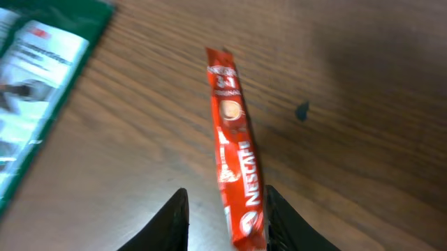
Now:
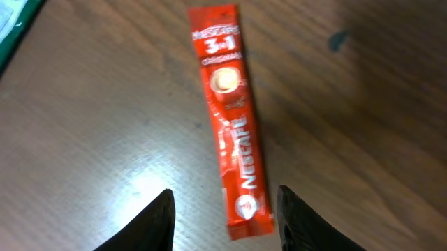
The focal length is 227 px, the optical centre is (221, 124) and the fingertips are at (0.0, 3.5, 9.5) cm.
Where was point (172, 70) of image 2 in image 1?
[169, 158]
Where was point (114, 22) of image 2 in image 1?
[115, 126]
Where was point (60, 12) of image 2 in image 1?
[70, 125]
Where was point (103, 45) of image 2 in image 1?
[108, 146]
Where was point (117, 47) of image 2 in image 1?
[119, 145]
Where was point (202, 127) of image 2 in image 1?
[203, 205]
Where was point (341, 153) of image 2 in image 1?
[332, 209]
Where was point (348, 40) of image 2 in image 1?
[311, 108]
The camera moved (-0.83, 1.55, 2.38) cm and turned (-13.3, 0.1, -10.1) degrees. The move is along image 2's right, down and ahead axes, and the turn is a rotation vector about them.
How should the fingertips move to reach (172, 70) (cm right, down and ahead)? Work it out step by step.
Same point in image 1: (169, 158)
Lens distortion: small
Without the rotation = (169, 158) rotated by (13.3, -0.1, 10.1) degrees = (168, 96)
Parallax in y = 96 - 70 = 26 px
Pixels from centre = 96 - 124 = -28 px
Depth = (focal length * move down - pixels from centre * move ahead) / parallax = (227 * 1.55 - (-28) * 2.38) / 26 = (351.85 - (-66.64)) / 26 = 418.49 / 26 = 16.1 cm
Right of the camera = (x - centre x) * depth / focal length = (172 - 221) * 16.1 / 227 = -3.5 cm
Down from the camera = (y - centre y) * depth / focal length = (70 - 124) * 16.1 / 227 = -3.8 cm
From the fingertips = (right, down, depth) - fingertips = (-3.5, -3.8, 16.1) - (0.0, 3.5, 9.5) = (-3.5, -7.3, 6.6) cm
If I closed now, would that point be between the fingertips? no
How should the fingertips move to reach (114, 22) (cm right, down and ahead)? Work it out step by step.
Same point in image 1: (115, 126)
Lens distortion: small
Without the rotation = (115, 126) rotated by (13.3, -0.1, 10.1) degrees = (117, 53)
Parallax in y = 53 - 22 = 31 px
Pixels from centre = 53 - 124 = -71 px
Depth = (focal length * move down - pixels from centre * move ahead) / parallax = (227 * 1.55 - (-71) * 2.38) / 31 = (351.85 - (-168.98)) / 31 = 520.83 / 31 = 16.8 cm
Right of the camera = (x - centre x) * depth / focal length = (114 - 221) * 16.8 / 227 = -7.9 cm
Down from the camera = (y - centre y) * depth / focal length = (22 - 124) * 16.8 / 227 = -7.5 cm
From the fingertips = (right, down, depth) - fingertips = (-7.9, -7.5, 16.8) - (0.0, 3.5, 9.5) = (-7.9, -11.0, 7.3) cm
If I closed now, would that point be between the fingertips? no
